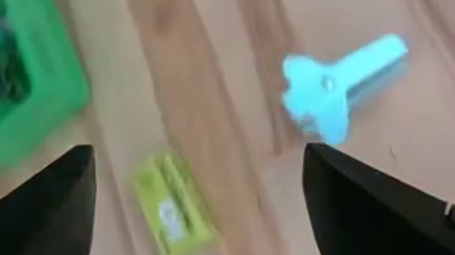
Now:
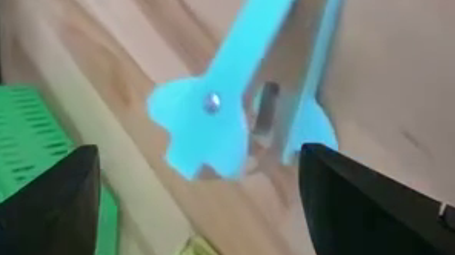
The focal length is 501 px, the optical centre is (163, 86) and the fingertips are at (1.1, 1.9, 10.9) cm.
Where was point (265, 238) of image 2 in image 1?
[240, 169]
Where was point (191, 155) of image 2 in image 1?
[307, 104]
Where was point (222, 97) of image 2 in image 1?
[334, 86]
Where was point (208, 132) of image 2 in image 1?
[323, 97]
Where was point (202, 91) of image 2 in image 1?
[322, 75]
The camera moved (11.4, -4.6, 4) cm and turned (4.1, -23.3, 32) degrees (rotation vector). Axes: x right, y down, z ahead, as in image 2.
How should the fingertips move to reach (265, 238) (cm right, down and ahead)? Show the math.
Match in image 1: (240, 169)
Lens distortion: small
With the camera's turn undone = (240, 169) rotated by (-4.1, 23.3, -32) degrees = (520, 96)
Disparity in x = 520 − 265 = 255 px
Pixels from centre = 520 − 163 = 357 px
Depth = (focal length × move right − pixels from centre × move ahead) / disparity = (501 × 11.4 − 357 × 4) / 255 = (5711.4 − 1428) / 255 = 4283.4 / 255 = 16.8 cm
Right of the camera = (x − centre x) × depth / focal length = (265 − 163) × 16.8 / 501 = 3.4 cm
Down from the camera = (y − centre y) × depth / focal length = (238 − 86) × 16.8 / 501 = 5.1 cm
From the fingertips = (right, down, depth) − fingertips = (3.4, 5.1, 16.8) − (1.1, 1.9, 10.9) = (2.3, 3.2, 5.9) cm
Would the fingertips close on that exact spot? no
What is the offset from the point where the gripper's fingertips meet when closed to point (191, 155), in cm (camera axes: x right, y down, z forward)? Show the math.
Match in image 1: (307, 104)
Lens distortion: small
With the camera's turn undone = (307, 104) rotated by (-4.1, 23.3, -32) degrees = (555, -16)
Disparity in x = 555 − 191 = 364 px
Pixels from centre = 555 − 163 = 392 px
Depth = (focal length × move right − pixels from centre × move ahead) / disparity = (501 × 11.4 − 392 × 4) / 364 = (5711.4 − 1568) / 364 = 4143.4 / 364 = 11.4 cm
Right of the camera = (x − centre x) × depth / focal length = (191 − 163) × 11.4 / 501 = 0.6 cm
Down from the camera = (y − centre y) × depth / focal length = (155 − 86) × 11.4 / 501 = 1.6 cm
From the fingertips = (right, down, depth) − fingertips = (0.6, 1.6, 11.4) − (1.1, 1.9, 10.9) = (-0.5, -0.3, 0.5) cm
Would the fingertips close on that exact spot? maybe
